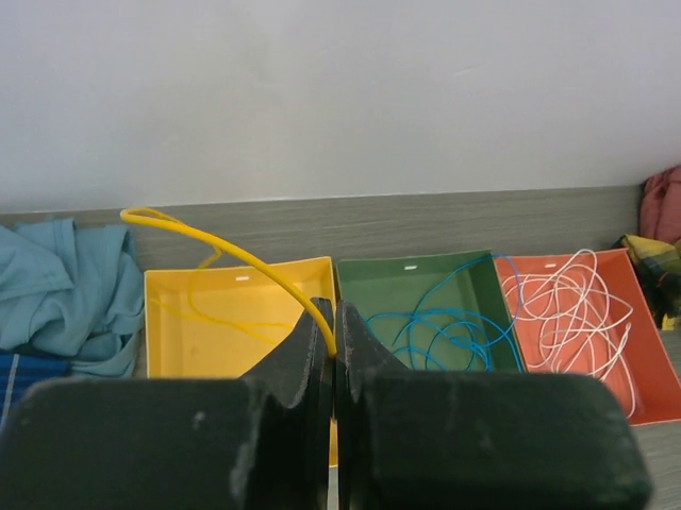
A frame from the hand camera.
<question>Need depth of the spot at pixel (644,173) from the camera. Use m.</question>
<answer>Approximately 0.613m.</answer>
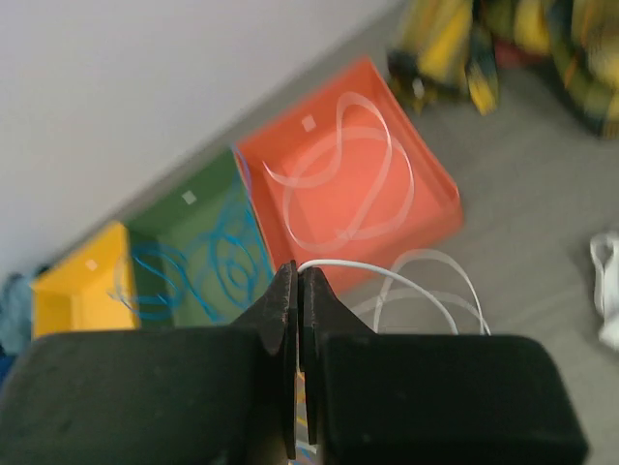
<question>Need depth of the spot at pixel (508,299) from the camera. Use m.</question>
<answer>Approximately 0.321m.</answer>
